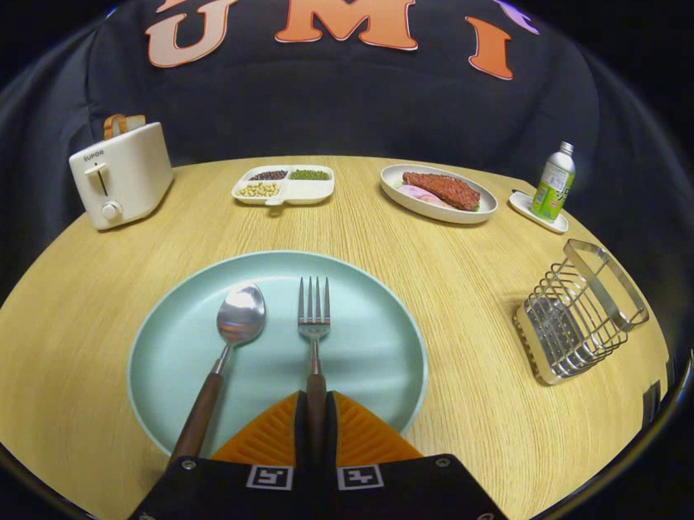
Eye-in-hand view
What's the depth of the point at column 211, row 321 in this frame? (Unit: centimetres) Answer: 19.7 centimetres
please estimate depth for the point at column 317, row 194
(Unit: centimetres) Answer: 39.4 centimetres
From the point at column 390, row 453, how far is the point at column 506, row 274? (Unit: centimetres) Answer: 29.2 centimetres
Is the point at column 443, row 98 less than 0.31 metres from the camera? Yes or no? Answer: No
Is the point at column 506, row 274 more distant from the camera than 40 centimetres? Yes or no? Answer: No
